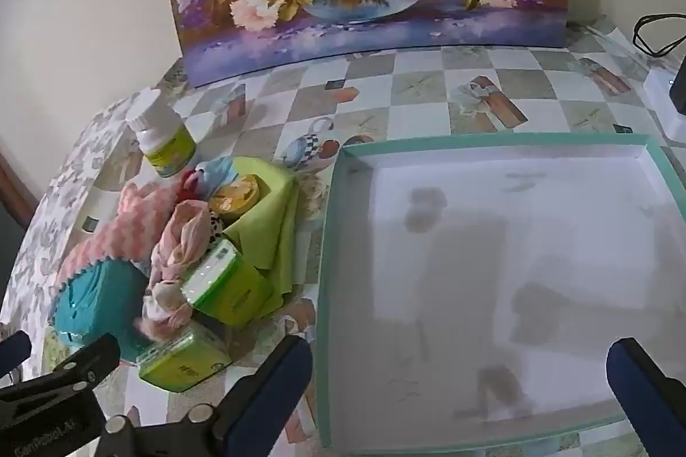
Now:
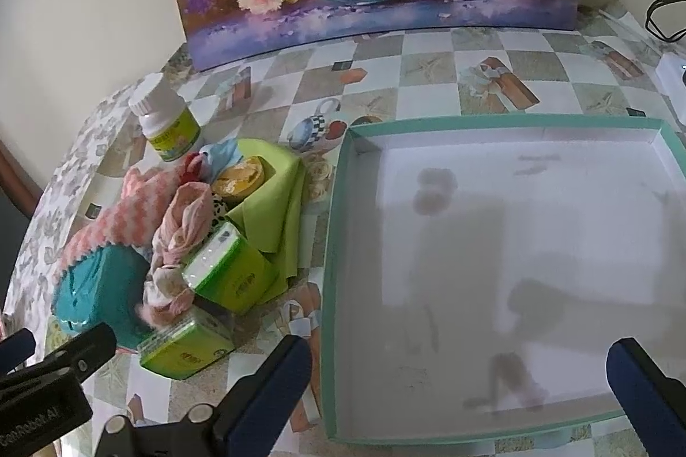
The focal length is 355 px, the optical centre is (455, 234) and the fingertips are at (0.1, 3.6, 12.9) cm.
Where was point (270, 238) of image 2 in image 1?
[265, 255]
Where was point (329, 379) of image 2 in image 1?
[323, 391]
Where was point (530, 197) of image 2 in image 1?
[519, 213]
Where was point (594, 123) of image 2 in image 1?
[581, 140]
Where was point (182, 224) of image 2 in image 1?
[181, 241]
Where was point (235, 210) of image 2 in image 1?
[231, 227]
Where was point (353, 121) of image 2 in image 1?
[345, 140]
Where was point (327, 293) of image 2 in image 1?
[322, 308]
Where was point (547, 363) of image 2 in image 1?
[536, 375]
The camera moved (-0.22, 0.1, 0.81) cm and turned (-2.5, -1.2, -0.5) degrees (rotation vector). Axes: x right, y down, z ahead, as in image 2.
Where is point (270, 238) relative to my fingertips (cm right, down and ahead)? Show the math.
Match in image 1: (265, 255)
Lens distortion: too large to triangulate
Depth ~ 24.6 cm
Right of the camera ~ -14.3 cm
Down from the camera ~ 0.3 cm
From the fingertips = (right, down, depth) - fingertips = (-14.3, 0.3, 24.6) - (0.1, 3.6, 12.9) = (-14.4, -3.3, 11.7) cm
Would closing now pinch that exact spot? no
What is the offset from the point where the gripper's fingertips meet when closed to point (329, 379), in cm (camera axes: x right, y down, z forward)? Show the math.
Match in image 1: (323, 391)
Lens distortion: too large to triangulate
Depth ~ 19.4 cm
Right of the camera ~ -7.7 cm
Down from the camera ~ 8.8 cm
From the fingertips = (right, down, depth) - fingertips = (-7.7, 8.8, 19.4) - (0.1, 3.6, 12.9) = (-7.8, 5.2, 6.5) cm
Would closing now pinch that exact spot? no
